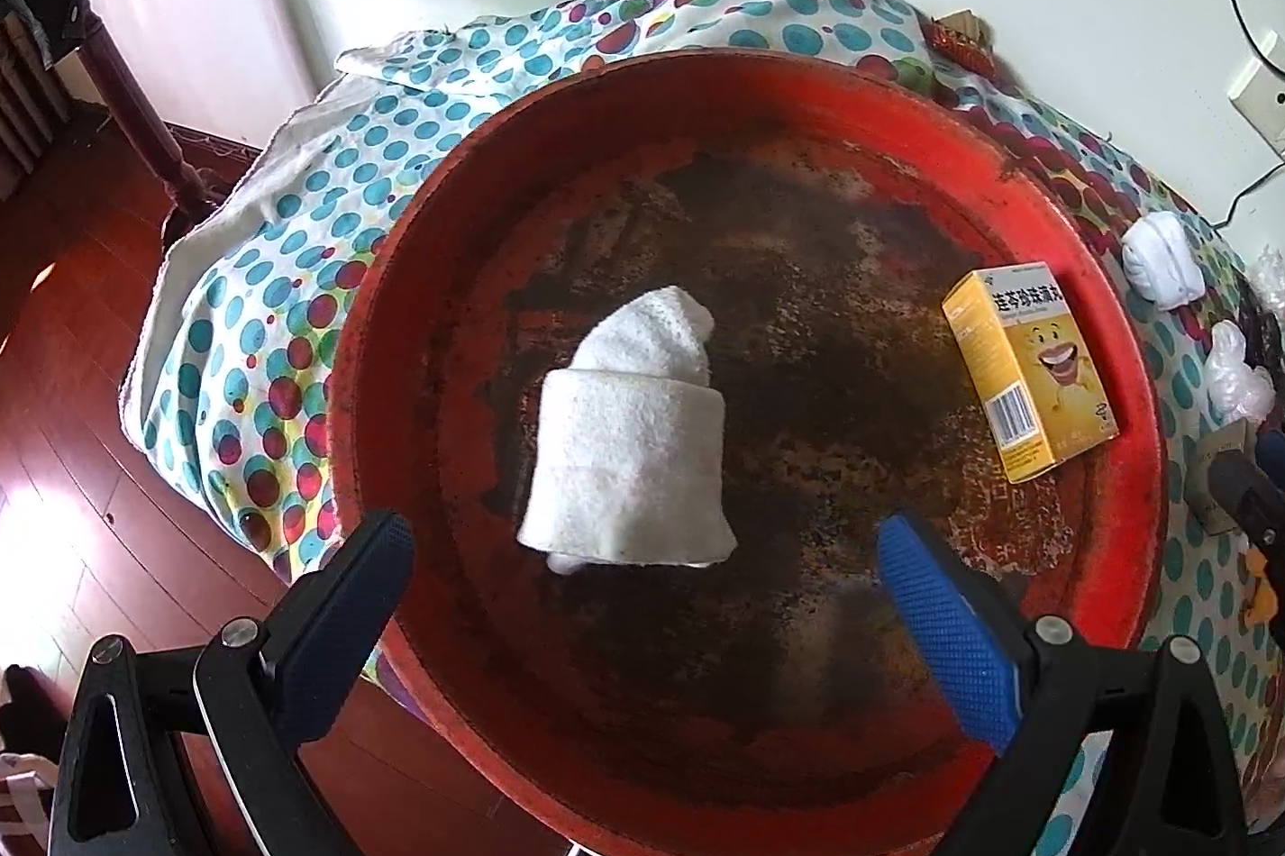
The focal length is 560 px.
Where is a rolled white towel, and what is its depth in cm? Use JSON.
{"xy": [626, 445], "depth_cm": 13.8}
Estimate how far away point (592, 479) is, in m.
0.137
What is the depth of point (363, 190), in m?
0.360
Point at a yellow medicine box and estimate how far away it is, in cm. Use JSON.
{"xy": [1032, 362], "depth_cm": 18.2}
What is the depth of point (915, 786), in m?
0.133
